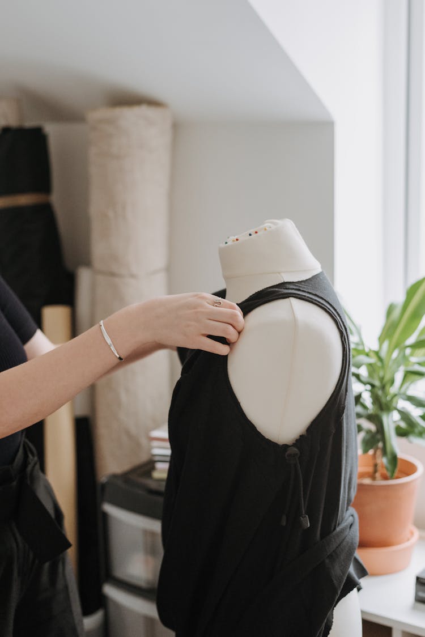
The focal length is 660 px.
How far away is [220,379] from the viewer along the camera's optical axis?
1038mm

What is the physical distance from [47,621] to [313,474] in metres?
0.68

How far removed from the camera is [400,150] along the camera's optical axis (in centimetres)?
214

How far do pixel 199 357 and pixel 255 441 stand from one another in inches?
6.5

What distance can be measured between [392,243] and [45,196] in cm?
121

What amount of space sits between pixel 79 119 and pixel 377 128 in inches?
42.8

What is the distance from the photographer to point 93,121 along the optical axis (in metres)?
2.12

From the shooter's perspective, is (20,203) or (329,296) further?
(20,203)

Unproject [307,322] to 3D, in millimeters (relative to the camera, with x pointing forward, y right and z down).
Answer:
(992, 144, 6)

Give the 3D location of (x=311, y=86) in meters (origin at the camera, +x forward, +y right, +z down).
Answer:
(1.71, 0.26, -0.60)

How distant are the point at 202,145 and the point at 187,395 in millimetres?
1303

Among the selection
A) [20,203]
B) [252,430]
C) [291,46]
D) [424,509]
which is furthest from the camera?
[20,203]

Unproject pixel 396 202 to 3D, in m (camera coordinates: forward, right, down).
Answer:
(2.17, 0.61, -0.38)

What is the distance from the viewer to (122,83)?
206 centimetres

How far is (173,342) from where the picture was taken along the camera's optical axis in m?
1.04

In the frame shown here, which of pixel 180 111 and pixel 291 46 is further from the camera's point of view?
pixel 180 111

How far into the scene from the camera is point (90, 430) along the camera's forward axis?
92.3 inches

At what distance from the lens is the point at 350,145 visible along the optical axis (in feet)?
6.37

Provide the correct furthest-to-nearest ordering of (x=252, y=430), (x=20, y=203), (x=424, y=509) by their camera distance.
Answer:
(x=20, y=203) → (x=424, y=509) → (x=252, y=430)

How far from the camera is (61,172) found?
8.36 feet

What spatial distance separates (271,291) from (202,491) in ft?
1.15

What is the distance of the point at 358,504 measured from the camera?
158 centimetres
